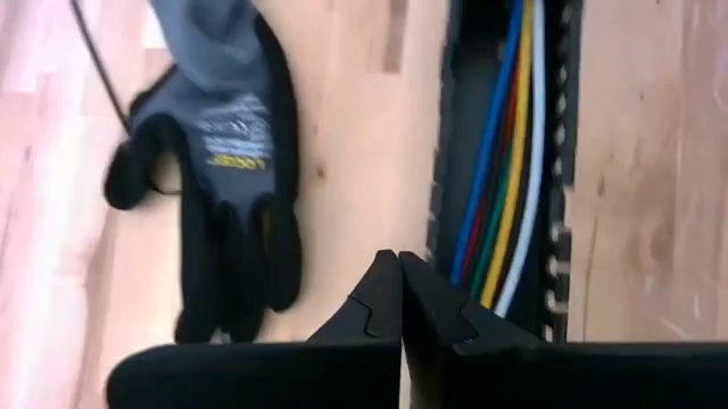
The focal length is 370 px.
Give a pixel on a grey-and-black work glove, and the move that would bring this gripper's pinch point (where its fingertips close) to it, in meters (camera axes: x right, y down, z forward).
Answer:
(222, 170), offset (-0.091, -0.040, 0.097)

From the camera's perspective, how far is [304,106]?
0.708 feet

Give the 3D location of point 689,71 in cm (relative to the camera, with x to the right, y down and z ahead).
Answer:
(15.5, -6.6, 17.5)

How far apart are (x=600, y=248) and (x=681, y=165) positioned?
0.176ft

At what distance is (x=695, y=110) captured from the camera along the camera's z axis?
17.2 cm

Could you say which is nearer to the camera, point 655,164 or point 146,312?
point 655,164

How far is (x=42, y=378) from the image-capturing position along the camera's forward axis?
232 mm

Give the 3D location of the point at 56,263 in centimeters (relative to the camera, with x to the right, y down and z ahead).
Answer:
(-20.5, 3.6, 24.1)

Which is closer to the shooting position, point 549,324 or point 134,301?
point 549,324

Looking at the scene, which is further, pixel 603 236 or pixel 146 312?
pixel 146 312

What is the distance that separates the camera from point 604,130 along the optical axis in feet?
0.589

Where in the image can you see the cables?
(506, 170)

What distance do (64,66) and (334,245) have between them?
24.1cm

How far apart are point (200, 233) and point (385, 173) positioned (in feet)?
0.333

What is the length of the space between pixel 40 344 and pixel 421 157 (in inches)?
10.59

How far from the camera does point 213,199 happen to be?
0.202m

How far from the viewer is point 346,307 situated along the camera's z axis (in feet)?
0.232

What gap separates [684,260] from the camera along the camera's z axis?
166 mm

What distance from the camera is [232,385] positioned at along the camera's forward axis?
0.117 ft
